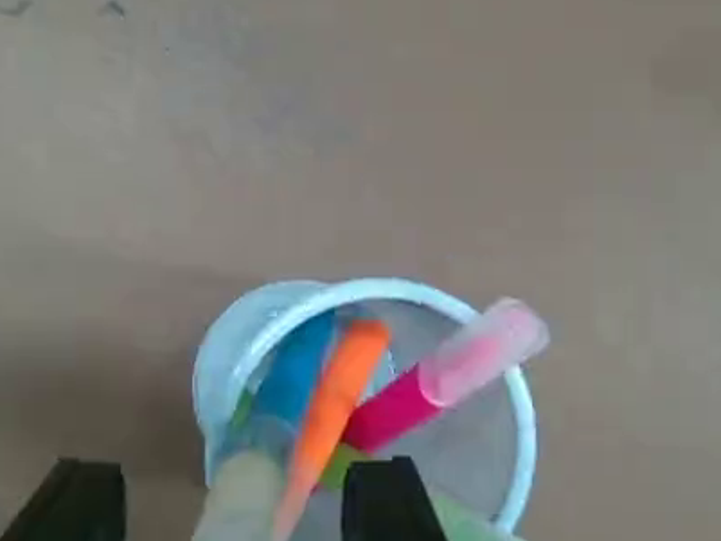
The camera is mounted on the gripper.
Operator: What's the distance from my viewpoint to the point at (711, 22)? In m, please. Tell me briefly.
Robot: The point at (711, 22) appears at a camera distance of 0.332 m.
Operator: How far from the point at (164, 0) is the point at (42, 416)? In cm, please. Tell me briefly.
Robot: The 3D distance between the point at (42, 416) and the point at (164, 0) comes to 16.0 cm.
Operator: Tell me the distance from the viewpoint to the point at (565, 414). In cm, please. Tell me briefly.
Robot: From where the picture was taken, the point at (565, 414) is about 31.2 cm away.
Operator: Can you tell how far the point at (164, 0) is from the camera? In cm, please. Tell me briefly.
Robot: The point at (164, 0) appears at a camera distance of 25.1 cm.
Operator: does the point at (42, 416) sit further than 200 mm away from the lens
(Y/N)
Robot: Y
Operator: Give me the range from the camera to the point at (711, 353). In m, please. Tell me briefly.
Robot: The z-distance from the camera to the point at (711, 353) is 0.337 m.
